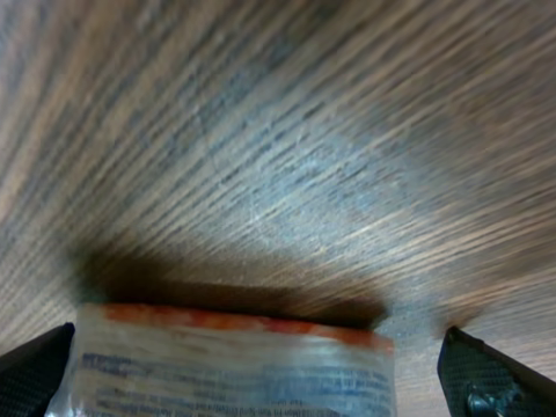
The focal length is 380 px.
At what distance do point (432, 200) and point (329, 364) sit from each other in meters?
0.044

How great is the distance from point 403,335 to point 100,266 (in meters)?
0.077

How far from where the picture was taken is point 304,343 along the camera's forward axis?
3.29 inches

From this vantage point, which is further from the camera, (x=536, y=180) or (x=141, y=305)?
(x=141, y=305)

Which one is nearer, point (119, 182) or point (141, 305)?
point (119, 182)

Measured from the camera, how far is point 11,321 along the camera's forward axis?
0.105 metres

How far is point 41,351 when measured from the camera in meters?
0.076

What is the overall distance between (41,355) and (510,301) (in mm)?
101

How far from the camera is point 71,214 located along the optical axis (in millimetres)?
66

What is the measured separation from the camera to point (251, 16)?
3.9 cm

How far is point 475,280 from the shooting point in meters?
0.078

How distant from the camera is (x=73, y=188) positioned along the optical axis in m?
0.060

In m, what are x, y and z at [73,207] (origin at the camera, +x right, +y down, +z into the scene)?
(-0.036, 0.000, 0.064)

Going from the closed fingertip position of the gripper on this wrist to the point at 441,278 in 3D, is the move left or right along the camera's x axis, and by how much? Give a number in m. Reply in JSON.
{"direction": "right", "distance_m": 0.038}

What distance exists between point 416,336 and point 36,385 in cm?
9.0

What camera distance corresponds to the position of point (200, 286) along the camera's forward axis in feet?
0.274

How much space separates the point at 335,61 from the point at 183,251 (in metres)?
0.047

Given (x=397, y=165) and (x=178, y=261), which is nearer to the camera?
(x=397, y=165)

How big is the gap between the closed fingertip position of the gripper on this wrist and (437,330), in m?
0.045

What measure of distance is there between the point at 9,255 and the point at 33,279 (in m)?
0.010

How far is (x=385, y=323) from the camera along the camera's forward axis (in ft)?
0.310

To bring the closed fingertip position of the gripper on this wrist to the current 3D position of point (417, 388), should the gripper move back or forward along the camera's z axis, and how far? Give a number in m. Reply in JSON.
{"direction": "forward", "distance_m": 0.038}

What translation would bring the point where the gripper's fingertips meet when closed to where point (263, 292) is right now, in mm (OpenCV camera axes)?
(2, -16, -10)

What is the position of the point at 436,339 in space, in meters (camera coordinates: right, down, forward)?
(0.042, 0.035, 0.101)

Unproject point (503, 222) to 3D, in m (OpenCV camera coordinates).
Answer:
(0.037, 0.002, 0.064)
